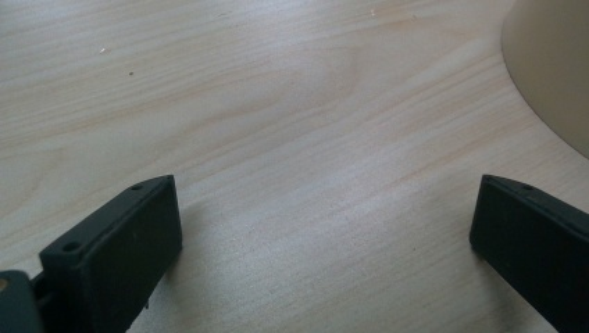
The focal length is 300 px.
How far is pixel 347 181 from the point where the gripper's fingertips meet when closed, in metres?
0.013

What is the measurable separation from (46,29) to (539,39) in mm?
230

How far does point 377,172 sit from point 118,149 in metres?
0.106

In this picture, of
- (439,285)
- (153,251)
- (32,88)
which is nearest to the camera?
(153,251)

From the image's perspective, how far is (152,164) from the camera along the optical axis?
12.1 centimetres

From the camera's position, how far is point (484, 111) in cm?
13.6

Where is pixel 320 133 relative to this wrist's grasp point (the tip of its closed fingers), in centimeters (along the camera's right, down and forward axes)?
(0.1, -2.1, 1.5)

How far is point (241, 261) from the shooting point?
0.106 m

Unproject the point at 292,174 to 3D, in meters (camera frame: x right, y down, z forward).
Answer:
(-0.001, 0.003, 0.120)

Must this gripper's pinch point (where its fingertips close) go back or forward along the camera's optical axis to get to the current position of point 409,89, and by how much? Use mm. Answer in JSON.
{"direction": "forward", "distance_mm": 26}

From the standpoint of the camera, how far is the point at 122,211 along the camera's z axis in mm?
67

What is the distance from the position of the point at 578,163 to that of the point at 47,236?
0.694 feet

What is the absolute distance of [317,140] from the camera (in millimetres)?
127

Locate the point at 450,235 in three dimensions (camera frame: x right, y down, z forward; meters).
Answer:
(0.058, 0.025, 0.112)

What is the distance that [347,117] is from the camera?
0.132 metres

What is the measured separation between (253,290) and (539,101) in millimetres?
146

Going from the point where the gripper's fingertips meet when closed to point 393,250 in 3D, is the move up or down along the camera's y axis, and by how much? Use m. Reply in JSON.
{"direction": "down", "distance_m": 0.023}

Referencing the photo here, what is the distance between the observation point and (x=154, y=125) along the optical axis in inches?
5.04

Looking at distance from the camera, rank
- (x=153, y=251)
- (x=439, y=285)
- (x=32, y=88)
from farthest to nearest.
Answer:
(x=32, y=88) → (x=439, y=285) → (x=153, y=251)

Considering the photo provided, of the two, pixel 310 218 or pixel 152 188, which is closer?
pixel 152 188

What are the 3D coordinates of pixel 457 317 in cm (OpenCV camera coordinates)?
(5.4, 5.0, 10.0)

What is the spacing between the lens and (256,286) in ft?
0.336

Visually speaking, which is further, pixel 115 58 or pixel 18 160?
pixel 115 58

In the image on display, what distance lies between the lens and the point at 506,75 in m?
0.146

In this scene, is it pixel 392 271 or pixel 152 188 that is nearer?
pixel 152 188

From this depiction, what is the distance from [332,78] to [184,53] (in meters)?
0.072

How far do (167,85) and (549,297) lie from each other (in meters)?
0.151
